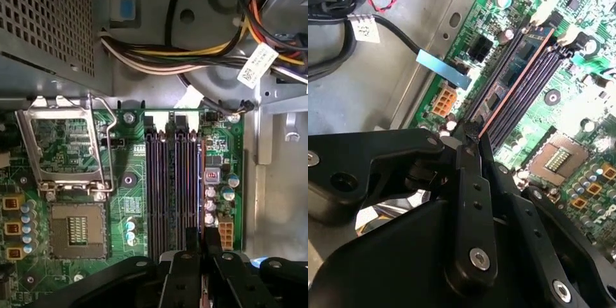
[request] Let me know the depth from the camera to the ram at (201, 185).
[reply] ~0.186 m.
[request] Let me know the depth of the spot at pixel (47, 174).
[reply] ~0.195 m.
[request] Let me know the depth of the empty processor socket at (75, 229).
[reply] ~0.205 m.
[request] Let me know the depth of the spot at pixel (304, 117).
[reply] ~0.195 m.
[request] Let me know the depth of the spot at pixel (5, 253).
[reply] ~0.212 m.
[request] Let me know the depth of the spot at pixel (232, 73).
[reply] ~0.193 m.
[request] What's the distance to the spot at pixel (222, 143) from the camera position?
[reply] ~0.188 m.
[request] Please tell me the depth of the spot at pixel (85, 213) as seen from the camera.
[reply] ~0.202 m.
